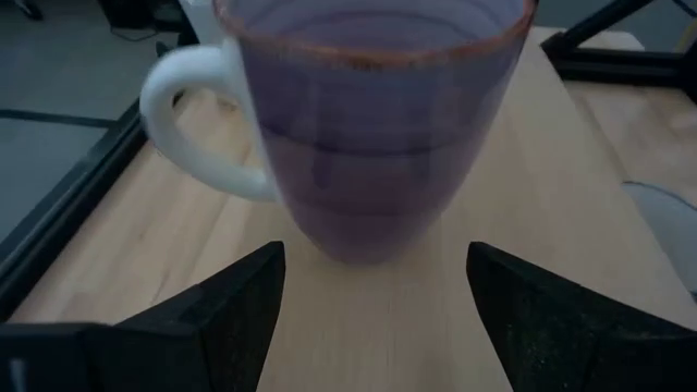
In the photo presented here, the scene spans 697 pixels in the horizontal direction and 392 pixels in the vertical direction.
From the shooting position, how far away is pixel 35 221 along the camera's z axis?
12.95 inches

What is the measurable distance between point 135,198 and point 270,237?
277 millimetres

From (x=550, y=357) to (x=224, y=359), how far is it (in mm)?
64

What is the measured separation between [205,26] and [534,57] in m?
0.340

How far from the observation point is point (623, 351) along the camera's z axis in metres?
0.055

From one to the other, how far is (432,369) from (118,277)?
0.295 m

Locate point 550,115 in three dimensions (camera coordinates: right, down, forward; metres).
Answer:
(0.130, -0.054, 0.229)

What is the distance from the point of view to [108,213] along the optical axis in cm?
35.2

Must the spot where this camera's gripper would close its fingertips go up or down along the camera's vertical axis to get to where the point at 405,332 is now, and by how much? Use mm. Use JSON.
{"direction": "down", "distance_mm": 32}

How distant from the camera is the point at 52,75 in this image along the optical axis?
6.938 ft

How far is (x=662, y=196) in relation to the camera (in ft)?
0.776

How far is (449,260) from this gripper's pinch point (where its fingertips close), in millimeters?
58

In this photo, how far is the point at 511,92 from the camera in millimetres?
247

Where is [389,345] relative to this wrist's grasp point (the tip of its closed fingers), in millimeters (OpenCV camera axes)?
(4, 36, 22)

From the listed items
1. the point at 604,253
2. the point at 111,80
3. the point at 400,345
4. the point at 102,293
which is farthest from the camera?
the point at 111,80

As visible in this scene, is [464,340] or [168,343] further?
[464,340]

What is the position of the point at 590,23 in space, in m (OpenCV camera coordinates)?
(0.324, -0.237, 0.470)

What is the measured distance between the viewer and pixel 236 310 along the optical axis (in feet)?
0.232

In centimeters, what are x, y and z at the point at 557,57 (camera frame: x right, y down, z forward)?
(30.8, -21.3, 52.3)

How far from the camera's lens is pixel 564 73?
525mm

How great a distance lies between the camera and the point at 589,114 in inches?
18.67

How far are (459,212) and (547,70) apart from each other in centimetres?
16.9

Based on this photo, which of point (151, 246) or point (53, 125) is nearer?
point (151, 246)

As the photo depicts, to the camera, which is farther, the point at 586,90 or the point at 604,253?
the point at 586,90

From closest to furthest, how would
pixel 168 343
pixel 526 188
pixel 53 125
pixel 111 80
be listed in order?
pixel 168 343, pixel 526 188, pixel 53 125, pixel 111 80

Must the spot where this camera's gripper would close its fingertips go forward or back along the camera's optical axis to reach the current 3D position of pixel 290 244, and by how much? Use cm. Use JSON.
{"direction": "forward", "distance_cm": 5.0}

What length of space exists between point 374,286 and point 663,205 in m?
0.219
